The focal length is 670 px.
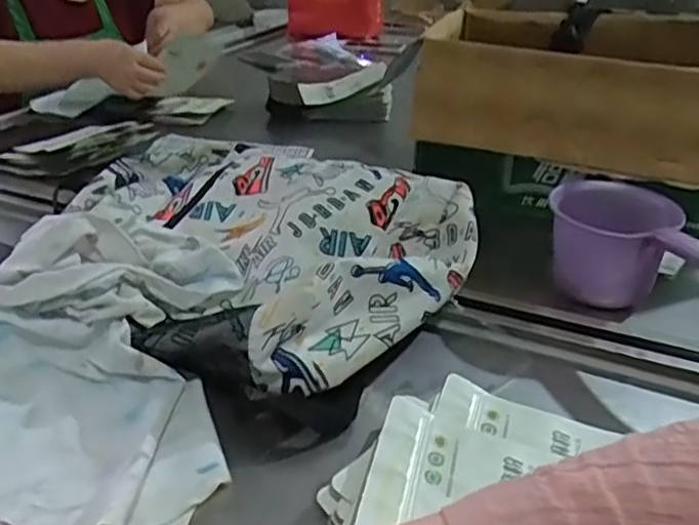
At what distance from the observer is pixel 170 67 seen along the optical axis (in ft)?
4.218

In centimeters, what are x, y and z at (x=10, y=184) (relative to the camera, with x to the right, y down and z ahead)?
(-50.6, -11.7, 99.8)

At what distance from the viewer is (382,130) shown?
4.328 feet

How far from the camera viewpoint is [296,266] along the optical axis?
25.98 inches

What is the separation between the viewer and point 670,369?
61.7cm

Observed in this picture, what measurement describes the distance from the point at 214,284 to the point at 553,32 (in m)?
0.671

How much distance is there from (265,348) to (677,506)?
326mm

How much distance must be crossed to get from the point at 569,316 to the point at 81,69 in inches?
36.63

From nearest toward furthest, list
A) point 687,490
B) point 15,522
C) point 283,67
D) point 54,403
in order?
point 687,490 → point 15,522 → point 54,403 → point 283,67

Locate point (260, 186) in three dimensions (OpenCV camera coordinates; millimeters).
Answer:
(-101, -87, 765)

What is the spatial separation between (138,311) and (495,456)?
1.084ft

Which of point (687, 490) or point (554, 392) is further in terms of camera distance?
point (554, 392)

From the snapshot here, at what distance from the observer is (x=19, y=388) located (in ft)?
1.948

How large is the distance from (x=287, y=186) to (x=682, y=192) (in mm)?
461

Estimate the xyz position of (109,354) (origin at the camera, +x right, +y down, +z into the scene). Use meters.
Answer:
(-0.215, 0.082, 0.598)

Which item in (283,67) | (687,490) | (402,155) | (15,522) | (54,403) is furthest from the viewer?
(283,67)

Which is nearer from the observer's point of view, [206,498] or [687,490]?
[687,490]

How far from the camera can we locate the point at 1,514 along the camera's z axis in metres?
0.481

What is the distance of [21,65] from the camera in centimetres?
118.3

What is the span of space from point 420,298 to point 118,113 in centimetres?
92.2

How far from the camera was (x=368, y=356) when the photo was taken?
0.576 metres

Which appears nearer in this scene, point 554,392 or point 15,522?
point 15,522

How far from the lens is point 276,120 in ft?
4.134
